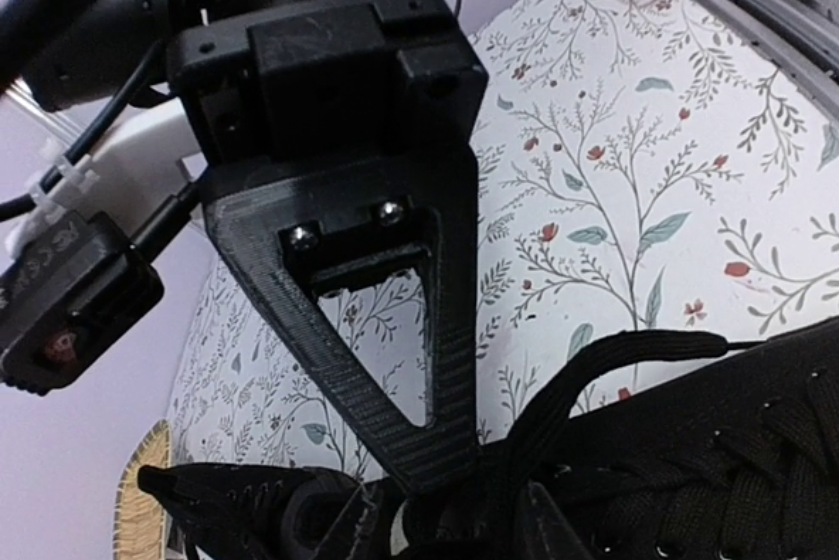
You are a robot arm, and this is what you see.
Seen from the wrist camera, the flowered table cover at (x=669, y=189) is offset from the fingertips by 11 cm to the right.
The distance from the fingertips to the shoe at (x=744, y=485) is 7 cm.
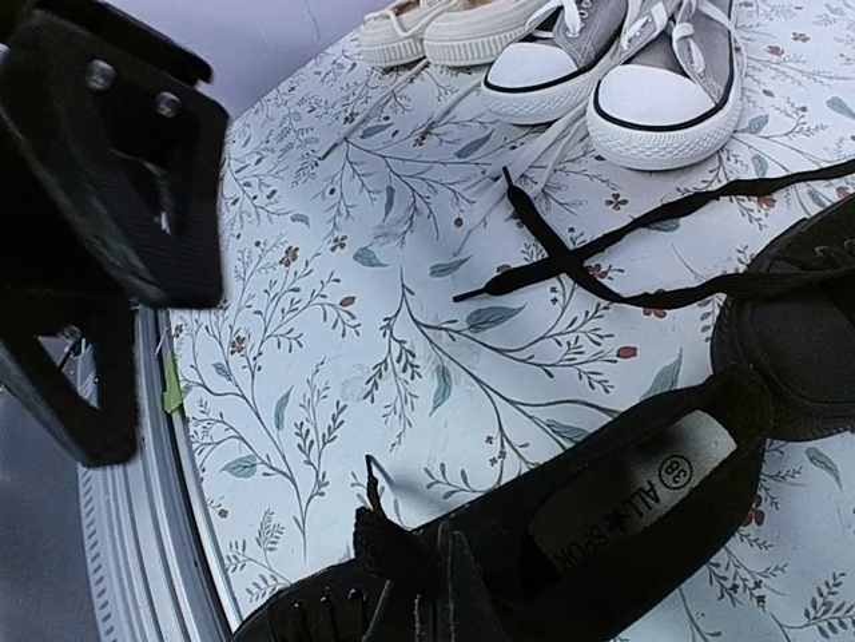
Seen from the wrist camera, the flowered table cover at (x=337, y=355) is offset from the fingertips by 6 cm to the left.
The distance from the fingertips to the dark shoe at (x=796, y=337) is 14 cm.
